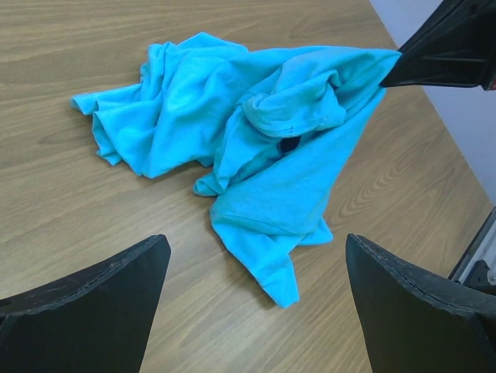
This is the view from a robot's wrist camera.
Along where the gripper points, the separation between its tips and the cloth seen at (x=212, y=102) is 20.1 centimetres.
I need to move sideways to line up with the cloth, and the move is 5.0 centimetres left.
